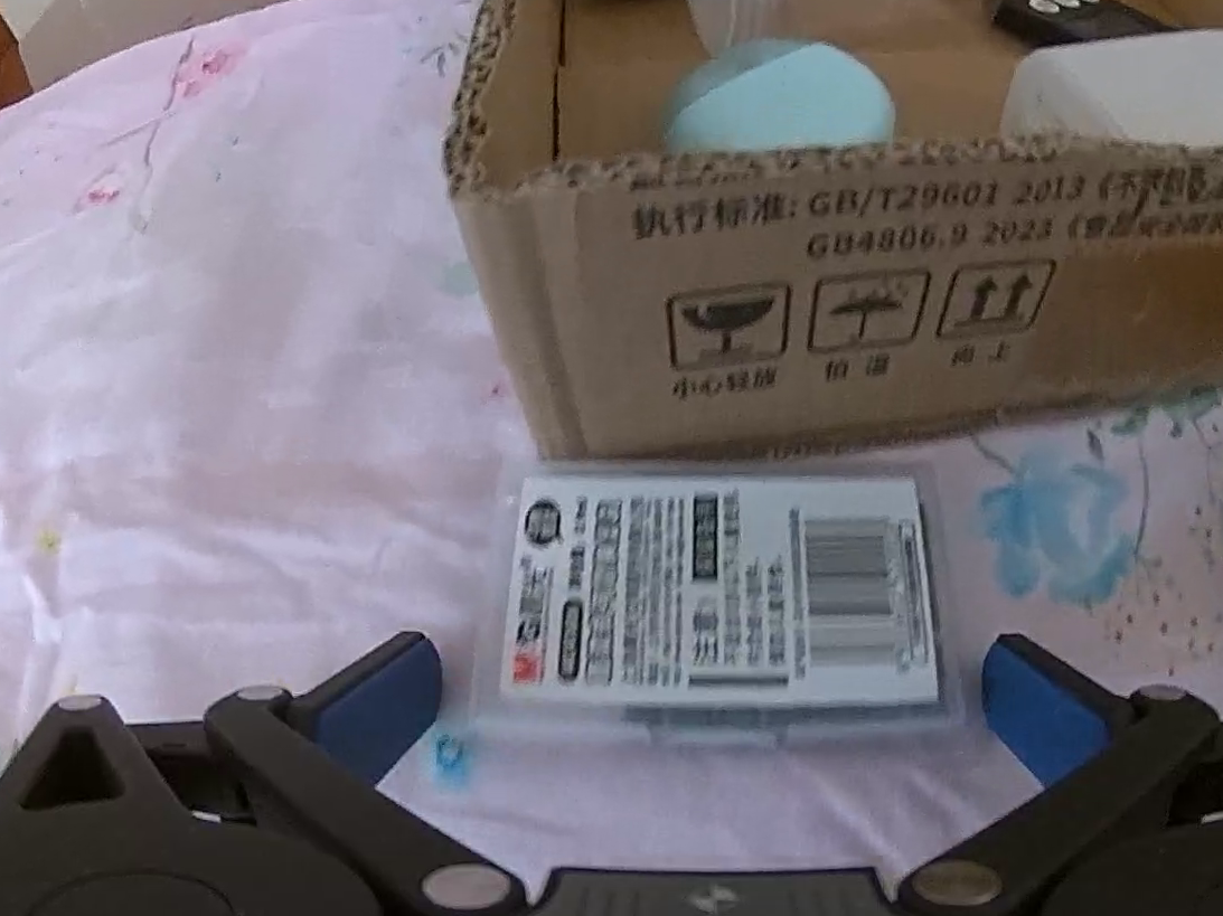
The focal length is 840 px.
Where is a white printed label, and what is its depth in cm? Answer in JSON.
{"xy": [724, 591], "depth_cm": 14.5}
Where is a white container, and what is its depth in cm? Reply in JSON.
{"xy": [1169, 85], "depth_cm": 16.2}
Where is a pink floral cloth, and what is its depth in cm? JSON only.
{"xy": [159, 320], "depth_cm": 19.0}
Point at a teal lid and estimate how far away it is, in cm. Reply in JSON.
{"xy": [779, 103], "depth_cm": 17.9}
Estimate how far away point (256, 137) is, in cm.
23.4
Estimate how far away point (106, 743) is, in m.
0.071
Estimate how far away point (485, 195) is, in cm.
10.6
